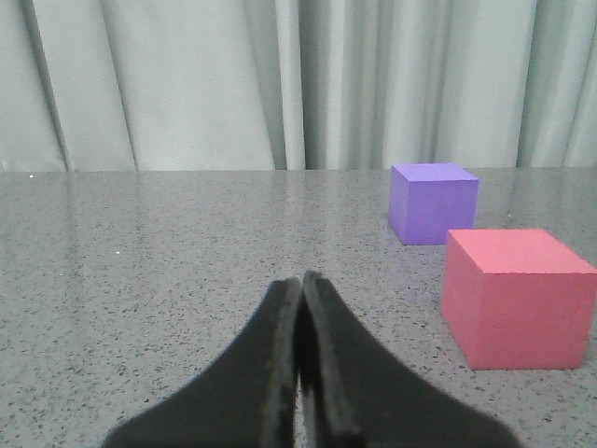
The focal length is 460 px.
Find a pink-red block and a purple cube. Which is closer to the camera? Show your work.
Pink-red block: pixel (519, 294), depth ≈ 23.6 cm
Purple cube: pixel (432, 195), depth ≈ 39.3 cm
Comparison: 23.6 < 39.3
Closer to the camera: pink-red block
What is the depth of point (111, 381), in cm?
24.4
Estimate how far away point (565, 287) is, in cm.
23.4
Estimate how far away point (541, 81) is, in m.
0.652
